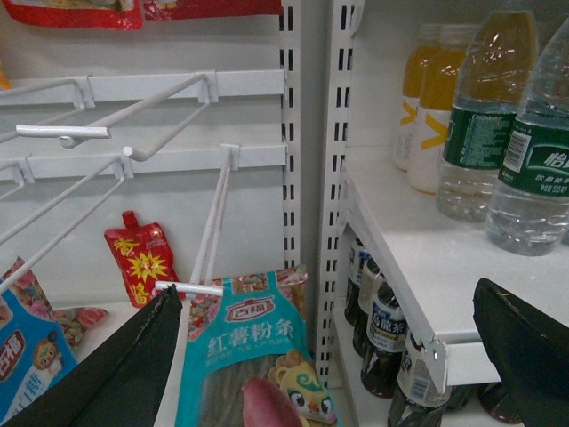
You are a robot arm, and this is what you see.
Input: I'm aiming for the teal snack bag at x=258, y=356: left or right from here?
A. right
B. left
Output: B. left
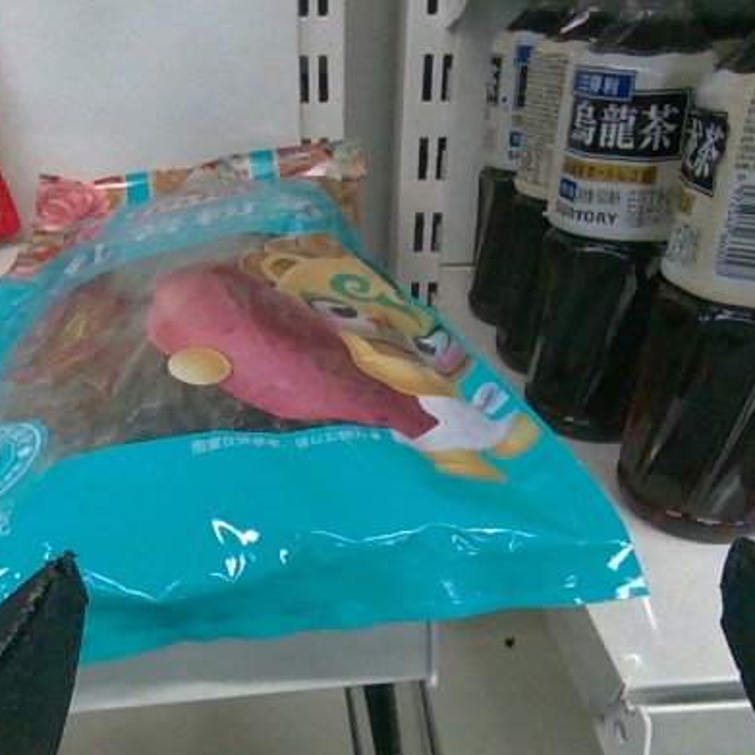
Input: I'm aiming for the teal snack bag: left or right from here?
A. right
B. left
Output: B. left
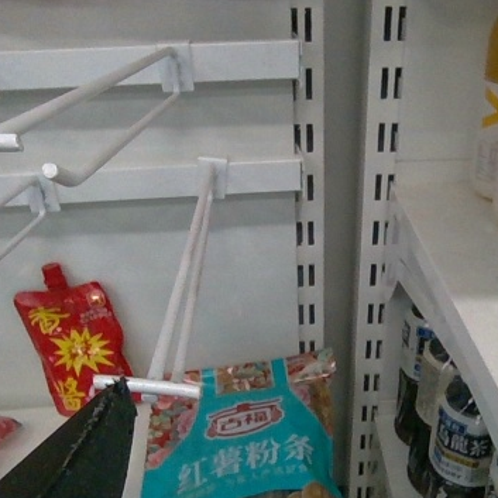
Input: I'm aiming for the teal noodle packet at x=250, y=478: left or right from here?
A. right
B. left
Output: B. left
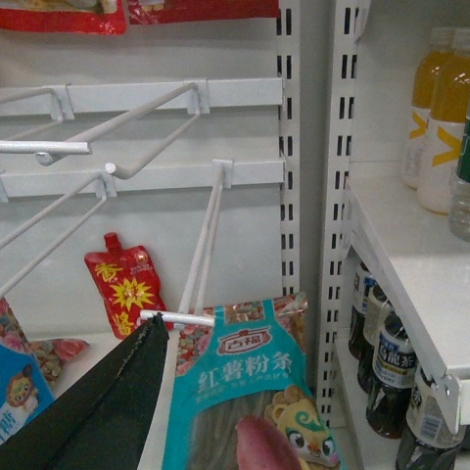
Input: I'm aiming for the teal snack bag at x=248, y=393: left or right from here?
A. right
B. left
Output: B. left
